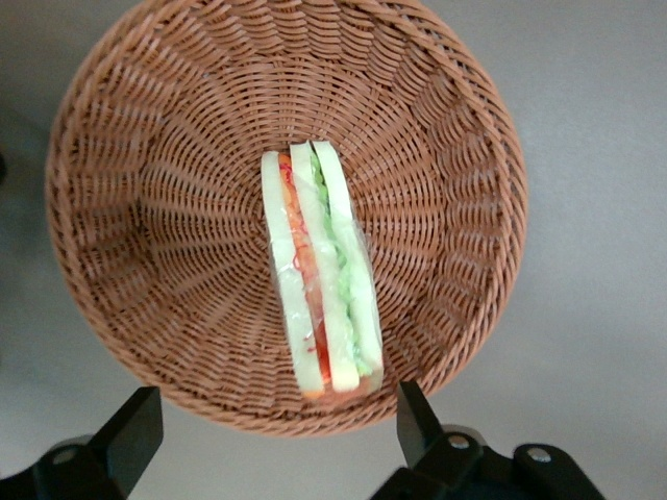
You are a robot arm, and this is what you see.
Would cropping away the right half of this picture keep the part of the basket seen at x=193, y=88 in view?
yes
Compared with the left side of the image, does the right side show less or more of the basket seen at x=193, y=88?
less
